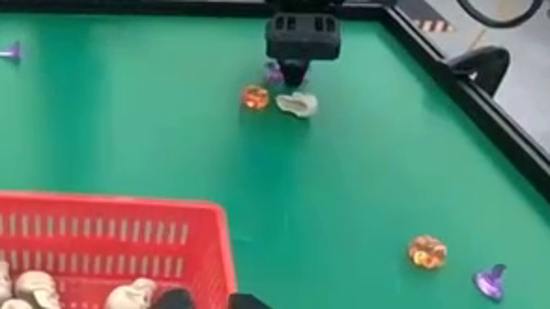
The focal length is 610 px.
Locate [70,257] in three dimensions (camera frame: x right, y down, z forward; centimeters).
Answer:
(-12.0, 6.0, 33.7)

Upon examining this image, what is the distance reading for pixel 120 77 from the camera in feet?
1.80

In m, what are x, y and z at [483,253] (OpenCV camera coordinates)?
(0.145, 0.072, 0.462)

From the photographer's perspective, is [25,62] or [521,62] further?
[521,62]

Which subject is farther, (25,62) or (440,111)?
(440,111)

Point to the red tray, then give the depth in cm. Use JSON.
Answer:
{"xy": [83, 279], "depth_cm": 34.4}

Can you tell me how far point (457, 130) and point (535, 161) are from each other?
0.07m

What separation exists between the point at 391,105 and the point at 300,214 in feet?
0.67

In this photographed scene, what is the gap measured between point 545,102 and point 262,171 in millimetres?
2403

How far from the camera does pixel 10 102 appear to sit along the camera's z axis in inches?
18.98

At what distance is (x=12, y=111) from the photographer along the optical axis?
1.545 feet

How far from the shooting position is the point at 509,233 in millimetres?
488

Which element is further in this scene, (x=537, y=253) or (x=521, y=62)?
(x=521, y=62)

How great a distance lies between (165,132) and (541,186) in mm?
309

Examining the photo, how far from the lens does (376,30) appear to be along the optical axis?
0.75 meters

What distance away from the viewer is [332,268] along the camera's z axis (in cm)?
41.2

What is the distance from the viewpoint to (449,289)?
42.3 cm

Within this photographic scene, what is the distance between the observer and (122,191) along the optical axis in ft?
1.39
